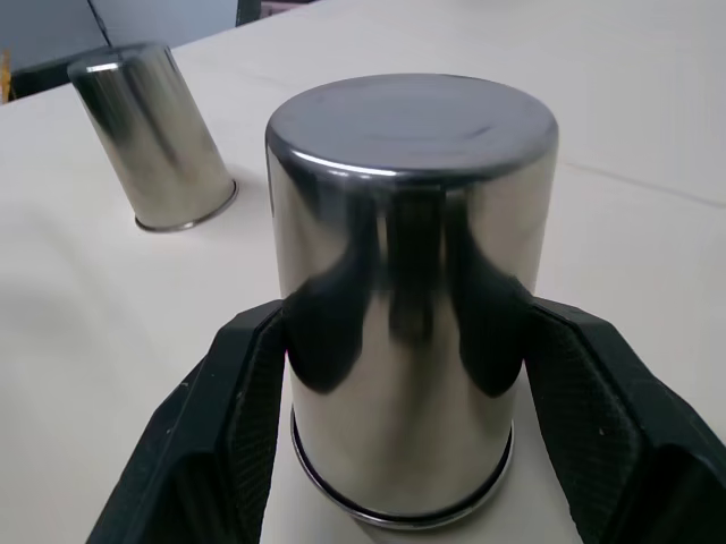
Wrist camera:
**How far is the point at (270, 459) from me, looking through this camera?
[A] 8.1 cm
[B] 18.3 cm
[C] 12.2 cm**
A

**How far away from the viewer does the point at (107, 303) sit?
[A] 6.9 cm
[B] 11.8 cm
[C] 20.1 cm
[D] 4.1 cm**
C

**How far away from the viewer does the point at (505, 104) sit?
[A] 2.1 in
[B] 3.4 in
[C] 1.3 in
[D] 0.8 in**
B

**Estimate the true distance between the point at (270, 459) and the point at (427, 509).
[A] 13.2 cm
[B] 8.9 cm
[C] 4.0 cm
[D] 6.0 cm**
C

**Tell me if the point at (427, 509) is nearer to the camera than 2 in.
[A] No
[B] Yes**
A

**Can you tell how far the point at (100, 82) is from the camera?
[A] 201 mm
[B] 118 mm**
A

